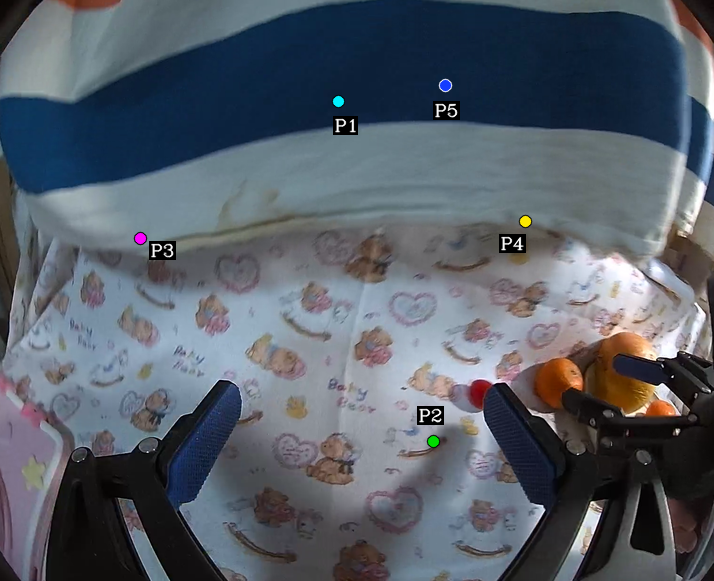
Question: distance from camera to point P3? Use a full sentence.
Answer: The distance from the camera to point P3 comes out to 4.3 inches.

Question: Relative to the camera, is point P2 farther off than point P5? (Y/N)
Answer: Y

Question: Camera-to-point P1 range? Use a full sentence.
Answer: The distance between the lens and point P1 is 3.9 inches.

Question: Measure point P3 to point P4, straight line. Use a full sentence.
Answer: Point P4 lies at a distance from point P3 of about 6.8 inches.

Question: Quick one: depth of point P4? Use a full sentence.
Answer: Seen from the camera, point P4 lies at a depth of 4.0 inches.

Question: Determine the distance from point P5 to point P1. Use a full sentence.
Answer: A string stretched from point P5 to point P1 would measure 1.7 inches.

